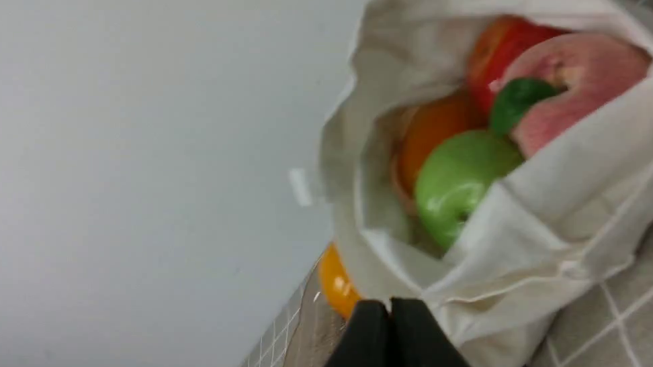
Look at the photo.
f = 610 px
[request] farther from camera: pixel column 35, row 257 than pixel column 219, row 75?
(1) No
(2) Yes
[reply] 2
[request] Estimate the camera's range to pixel column 527, row 262.
(1) 11.9 cm
(2) 5.6 cm
(3) 2.6 cm
(4) 25.2 cm
[reply] 4
[request] Does pixel column 640, row 55 or pixel column 138, row 310 sit farther from the camera?
(1) pixel column 640, row 55
(2) pixel column 138, row 310
[reply] 2
[request] How far into the scene is pixel column 342, row 39, counting from the camera?
(1) 29.6 cm
(2) 57.9 cm
[reply] 2
